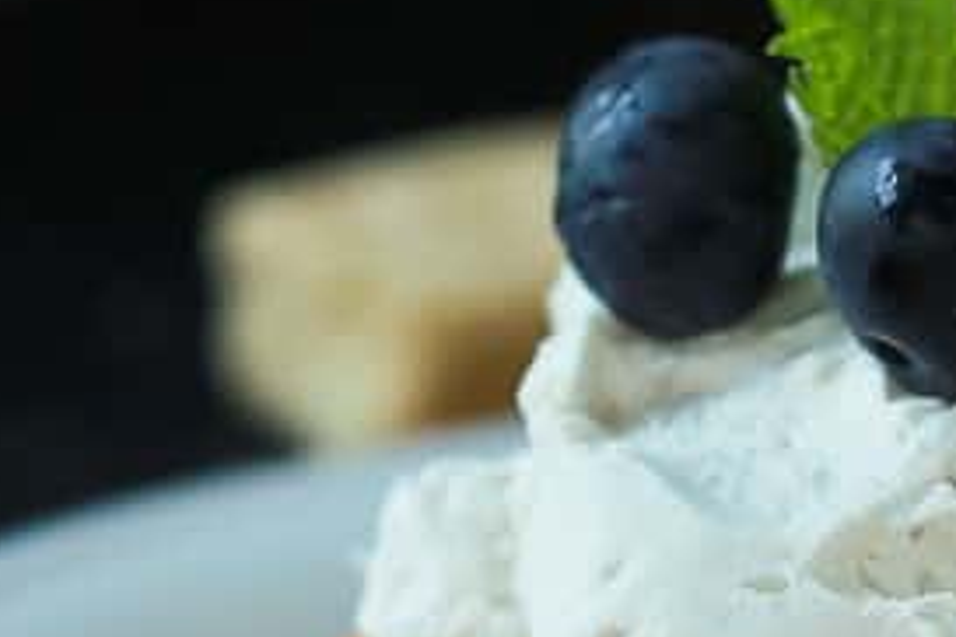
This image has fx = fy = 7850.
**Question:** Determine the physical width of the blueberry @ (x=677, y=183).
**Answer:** approximately 0.7 in

